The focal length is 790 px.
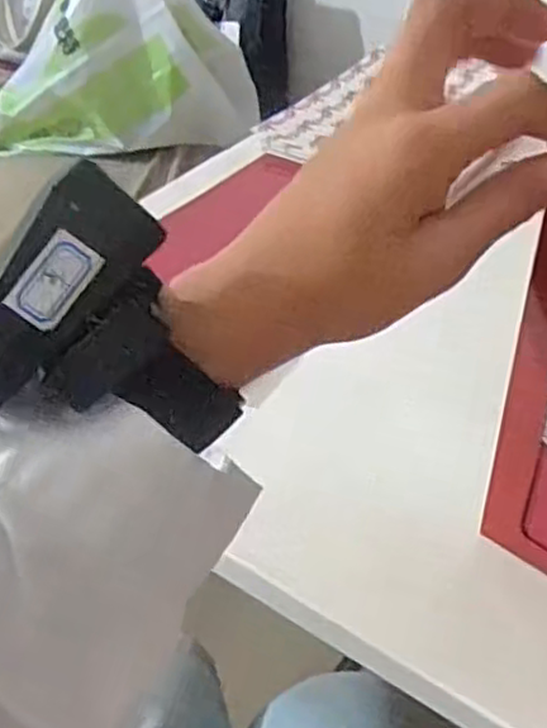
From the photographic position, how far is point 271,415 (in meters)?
0.36

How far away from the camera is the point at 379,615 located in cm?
36.2

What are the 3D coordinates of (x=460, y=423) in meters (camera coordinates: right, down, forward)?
(0.089, 0.028, 0.376)

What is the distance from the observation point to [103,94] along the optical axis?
35.03 inches

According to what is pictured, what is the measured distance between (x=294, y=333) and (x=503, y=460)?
0.473 ft

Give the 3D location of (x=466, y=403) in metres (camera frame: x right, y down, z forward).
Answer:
(0.092, 0.019, 0.376)

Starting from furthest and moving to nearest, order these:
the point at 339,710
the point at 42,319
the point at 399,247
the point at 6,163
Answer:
the point at 6,163 → the point at 339,710 → the point at 399,247 → the point at 42,319

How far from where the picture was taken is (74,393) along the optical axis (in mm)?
210

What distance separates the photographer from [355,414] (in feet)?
1.22

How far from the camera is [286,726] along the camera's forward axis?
1.294 ft

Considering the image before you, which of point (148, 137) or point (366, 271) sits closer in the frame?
point (366, 271)

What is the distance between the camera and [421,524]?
0.37 metres

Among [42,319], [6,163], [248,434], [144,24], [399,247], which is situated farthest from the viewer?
[6,163]

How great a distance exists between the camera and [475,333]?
1.223 ft

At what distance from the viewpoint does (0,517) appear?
0.669 ft

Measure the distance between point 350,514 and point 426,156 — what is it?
0.646 ft

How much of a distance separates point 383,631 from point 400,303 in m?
0.19

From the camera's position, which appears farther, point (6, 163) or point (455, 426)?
point (6, 163)

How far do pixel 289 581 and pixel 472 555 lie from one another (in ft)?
0.29

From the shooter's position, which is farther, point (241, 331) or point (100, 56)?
point (100, 56)

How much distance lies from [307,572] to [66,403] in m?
0.18

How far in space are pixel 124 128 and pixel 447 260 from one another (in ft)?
2.49

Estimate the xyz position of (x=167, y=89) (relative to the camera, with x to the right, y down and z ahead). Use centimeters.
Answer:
(-12.0, -31.1, 88.9)
